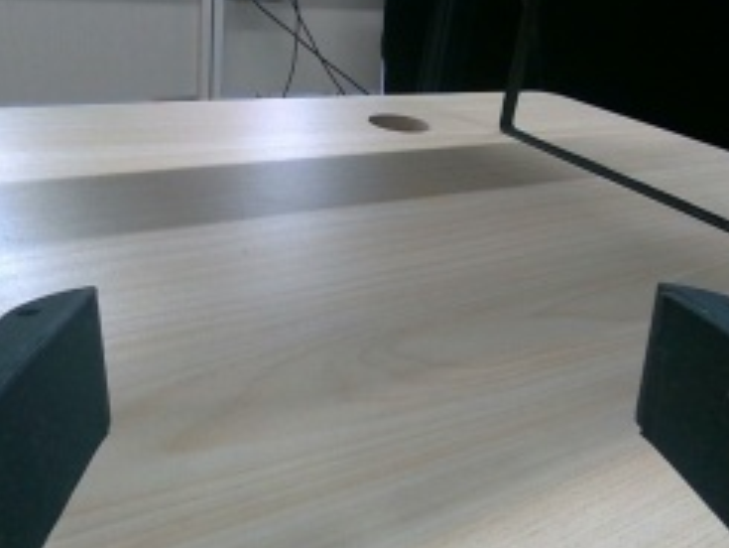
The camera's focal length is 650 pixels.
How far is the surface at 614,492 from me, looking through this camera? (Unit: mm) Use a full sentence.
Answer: The surface at 614,492 sits 195 mm from the camera.
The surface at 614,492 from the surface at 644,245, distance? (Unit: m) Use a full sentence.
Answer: Measured in 3D, the distance from the surface at 614,492 to the surface at 644,245 is 0.209 m.
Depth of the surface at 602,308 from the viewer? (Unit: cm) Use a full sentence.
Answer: The z-distance from the camera to the surface at 602,308 is 29.8 cm.
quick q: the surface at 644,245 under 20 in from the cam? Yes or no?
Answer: Yes.
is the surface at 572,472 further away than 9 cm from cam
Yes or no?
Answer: Yes.
